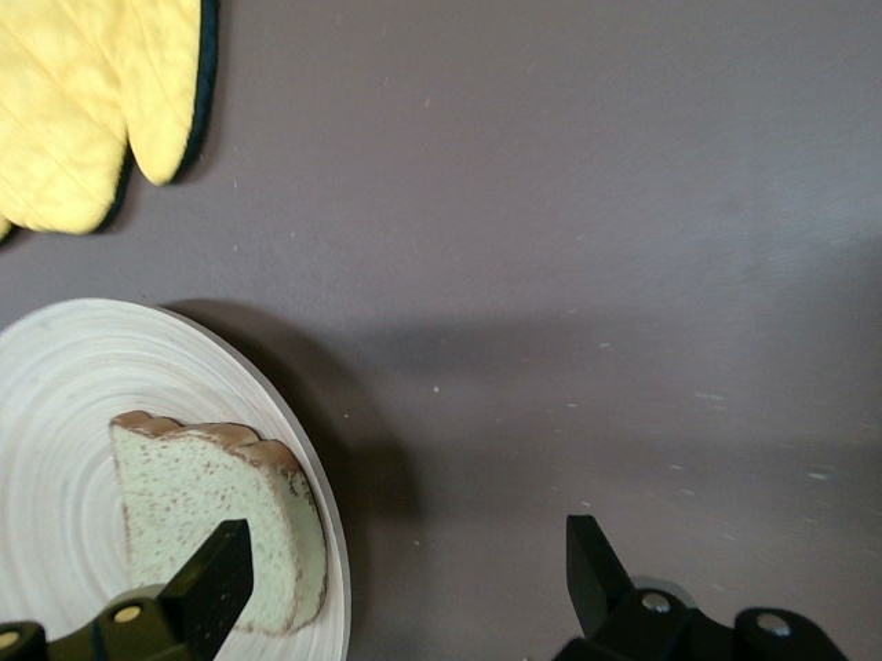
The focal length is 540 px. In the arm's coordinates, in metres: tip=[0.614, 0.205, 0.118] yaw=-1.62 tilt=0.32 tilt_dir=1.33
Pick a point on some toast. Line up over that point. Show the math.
Toast: pixel (207, 510)
Spot straight below the gripper: (494, 433)
Gap right in the picture ≈ -0.147 m
Gap up in the picture ≈ -0.041 m
Picture right, in the arm's axes = (cos(yaw), sin(yaw)) = (cos(-1.62), sin(-1.62)) = (-0.049, -0.999)
Picture up, in the arm's axes = (-sin(yaw), cos(yaw)) = (0.999, -0.049)
Move = gap right · picture right + gap up · picture up = -0.147 · (-0.049, -0.999) + (-0.041) · (0.999, -0.049) = (-0.034, 0.149) m
Goal = tip + move = (0.614, 0.205) + (-0.034, 0.149) = (0.580, 0.354) m
Distance to move = √((-0.034)² + 0.149²) = 0.153 m
Lined up already (within 0.02 m)? 0.153 ≥ 0.02, so no
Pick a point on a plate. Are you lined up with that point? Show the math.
Plate: pixel (83, 372)
Spot straight below the gripper: (494, 433)
Gap right in the picture ≈ -0.247 m
Gap up in the picture ≈ 0.028 m
Picture right, in the arm's axes = (cos(yaw), sin(yaw)) = (cos(-1.62), sin(-1.62)) = (-0.049, -0.999)
Picture up, in the arm's axes = (-sin(yaw), cos(yaw)) = (0.999, -0.049)
Move = gap right · picture right + gap up · picture up = -0.247 · (-0.049, -0.999) + 0.028 · (0.999, -0.049) = (0.040, 0.245) m
Goal = tip + move = (0.614, 0.205) + (0.040, 0.245) = (0.654, 0.450) m
Distance to move = √(0.040² + 0.245²) = 0.248 m
Lined up (within 0.02 m)? 0.248 ≥ 0.02, so no
